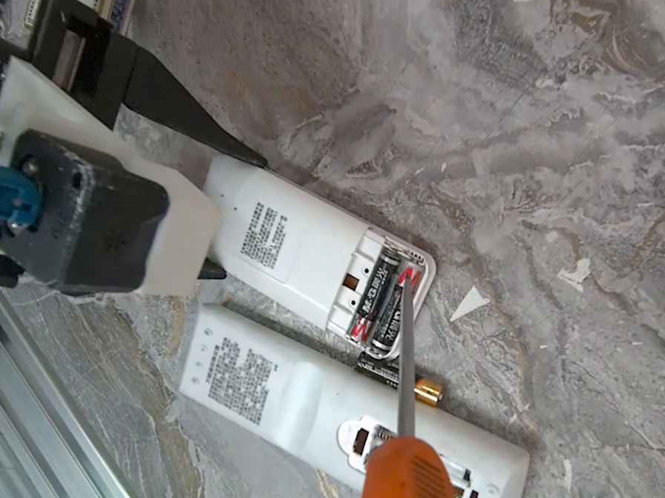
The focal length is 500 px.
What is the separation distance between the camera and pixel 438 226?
23.5cm

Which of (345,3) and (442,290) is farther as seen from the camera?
(345,3)

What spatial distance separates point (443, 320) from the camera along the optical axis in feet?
0.76

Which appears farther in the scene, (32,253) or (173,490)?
(173,490)

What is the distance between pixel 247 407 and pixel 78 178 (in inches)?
6.00

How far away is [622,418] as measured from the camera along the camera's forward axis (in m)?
0.19

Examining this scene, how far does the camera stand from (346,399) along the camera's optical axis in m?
0.23

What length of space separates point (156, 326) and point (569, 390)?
0.23 m

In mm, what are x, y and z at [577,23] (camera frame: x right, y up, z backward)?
(107, 91, -216)

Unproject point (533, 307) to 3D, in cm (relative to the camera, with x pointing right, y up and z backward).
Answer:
(9.0, -2.5, -21.3)

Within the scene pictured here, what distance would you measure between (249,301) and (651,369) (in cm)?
20.0

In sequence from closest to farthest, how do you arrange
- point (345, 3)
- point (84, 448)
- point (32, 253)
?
point (32, 253)
point (345, 3)
point (84, 448)

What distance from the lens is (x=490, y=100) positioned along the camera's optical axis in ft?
0.75

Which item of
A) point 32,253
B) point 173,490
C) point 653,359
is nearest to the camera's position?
point 32,253

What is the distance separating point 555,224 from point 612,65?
2.61 inches

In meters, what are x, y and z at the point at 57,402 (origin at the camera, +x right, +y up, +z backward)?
(-0.175, -0.095, -0.337)

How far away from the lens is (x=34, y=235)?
136mm

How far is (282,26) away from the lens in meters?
0.28

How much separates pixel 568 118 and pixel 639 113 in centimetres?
2.8

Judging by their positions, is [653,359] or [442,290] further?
[442,290]

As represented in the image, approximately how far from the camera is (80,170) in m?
0.13

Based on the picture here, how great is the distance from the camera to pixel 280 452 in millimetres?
264

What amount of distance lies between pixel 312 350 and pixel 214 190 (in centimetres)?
9.2
